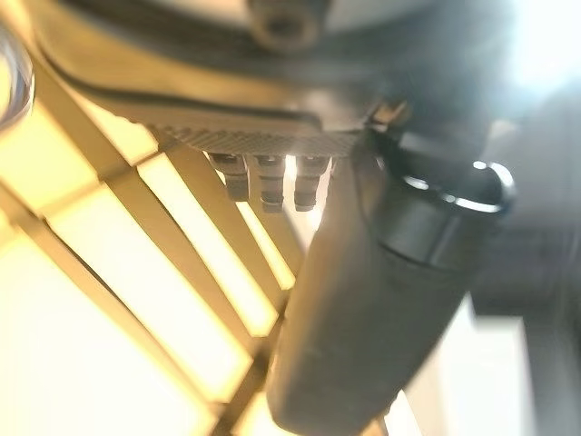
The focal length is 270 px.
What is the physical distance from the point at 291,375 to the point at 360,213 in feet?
0.220

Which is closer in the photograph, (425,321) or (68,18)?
(68,18)

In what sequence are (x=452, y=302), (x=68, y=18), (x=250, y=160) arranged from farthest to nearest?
(x=250, y=160), (x=452, y=302), (x=68, y=18)

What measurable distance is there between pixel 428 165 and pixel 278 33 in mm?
35

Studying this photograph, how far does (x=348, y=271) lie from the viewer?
6.7 centimetres

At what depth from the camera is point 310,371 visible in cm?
9.1

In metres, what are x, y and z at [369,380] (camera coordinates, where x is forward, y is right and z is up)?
(0.088, 0.021, -0.047)

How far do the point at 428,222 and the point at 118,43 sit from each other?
0.061 meters

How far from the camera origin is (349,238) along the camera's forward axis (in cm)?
6.4

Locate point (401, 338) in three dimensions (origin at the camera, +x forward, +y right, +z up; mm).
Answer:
(73, 26, -29)

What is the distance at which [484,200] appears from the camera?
5.6 centimetres

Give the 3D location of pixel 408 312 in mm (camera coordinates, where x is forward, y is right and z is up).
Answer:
(67, 26, -20)

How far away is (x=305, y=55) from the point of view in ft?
0.143

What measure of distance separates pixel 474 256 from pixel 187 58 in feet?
0.210

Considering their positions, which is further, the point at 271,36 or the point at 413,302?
the point at 413,302

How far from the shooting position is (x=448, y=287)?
6.1cm

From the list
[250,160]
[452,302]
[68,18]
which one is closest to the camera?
[68,18]

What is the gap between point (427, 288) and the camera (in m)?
0.062

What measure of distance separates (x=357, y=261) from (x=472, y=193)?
0.091 feet

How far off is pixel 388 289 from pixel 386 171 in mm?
28

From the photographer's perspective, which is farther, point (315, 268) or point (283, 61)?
point (315, 268)

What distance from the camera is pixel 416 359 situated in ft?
0.257

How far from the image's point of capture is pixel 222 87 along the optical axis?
0.049 meters
